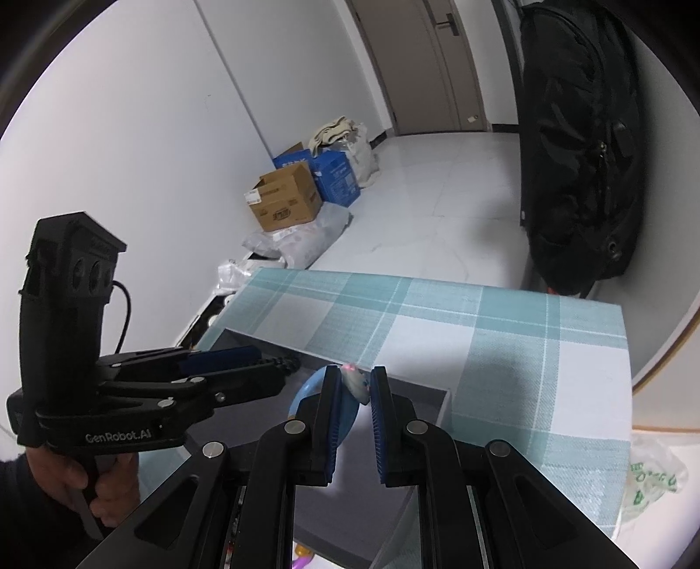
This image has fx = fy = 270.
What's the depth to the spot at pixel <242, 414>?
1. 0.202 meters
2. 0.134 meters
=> 1
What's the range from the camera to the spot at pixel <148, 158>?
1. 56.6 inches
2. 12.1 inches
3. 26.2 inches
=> 3
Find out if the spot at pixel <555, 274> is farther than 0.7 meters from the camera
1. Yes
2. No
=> 2
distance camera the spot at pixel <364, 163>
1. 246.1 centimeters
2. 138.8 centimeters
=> 2
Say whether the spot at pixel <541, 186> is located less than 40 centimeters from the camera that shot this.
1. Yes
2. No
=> 1
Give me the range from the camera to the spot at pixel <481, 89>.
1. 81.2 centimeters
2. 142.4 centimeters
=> 2
